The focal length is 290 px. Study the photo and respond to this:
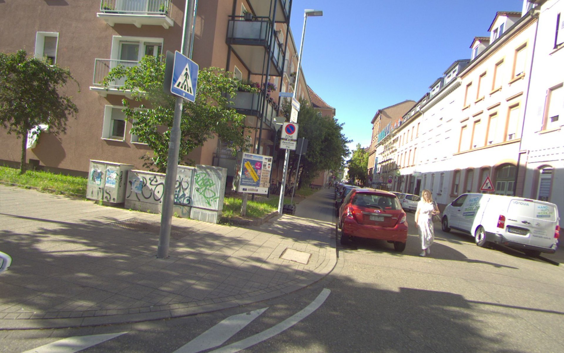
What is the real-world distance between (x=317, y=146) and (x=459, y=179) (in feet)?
40.3

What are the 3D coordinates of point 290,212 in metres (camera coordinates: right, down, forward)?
(0.28, 1.03, 11.05)

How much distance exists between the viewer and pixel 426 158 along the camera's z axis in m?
32.2

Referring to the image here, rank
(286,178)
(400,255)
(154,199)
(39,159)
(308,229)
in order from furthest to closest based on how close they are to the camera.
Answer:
(286,178) > (39,159) > (308,229) > (154,199) > (400,255)

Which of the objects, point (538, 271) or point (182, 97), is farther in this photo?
point (538, 271)

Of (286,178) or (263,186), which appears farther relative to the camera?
(286,178)

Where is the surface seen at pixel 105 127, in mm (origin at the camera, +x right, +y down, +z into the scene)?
(-7485, -2298, 12198)

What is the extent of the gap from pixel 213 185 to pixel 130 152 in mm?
6492

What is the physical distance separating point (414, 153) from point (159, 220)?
121ft

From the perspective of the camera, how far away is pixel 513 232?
927cm

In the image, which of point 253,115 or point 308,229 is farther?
point 253,115

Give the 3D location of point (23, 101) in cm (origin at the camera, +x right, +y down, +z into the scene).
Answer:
(-882, -272, 984)

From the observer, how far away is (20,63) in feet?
29.3

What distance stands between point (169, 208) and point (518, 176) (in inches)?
689

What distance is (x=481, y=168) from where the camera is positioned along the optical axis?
64.9 feet

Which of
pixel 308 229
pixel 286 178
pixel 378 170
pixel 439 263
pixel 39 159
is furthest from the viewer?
pixel 378 170

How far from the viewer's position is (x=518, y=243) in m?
9.24

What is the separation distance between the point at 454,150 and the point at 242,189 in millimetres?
23475

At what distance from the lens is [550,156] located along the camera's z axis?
1331cm

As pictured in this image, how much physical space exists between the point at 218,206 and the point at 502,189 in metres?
18.0

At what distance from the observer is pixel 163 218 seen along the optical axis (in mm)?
7244

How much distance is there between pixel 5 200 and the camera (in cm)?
703

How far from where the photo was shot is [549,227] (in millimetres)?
9190
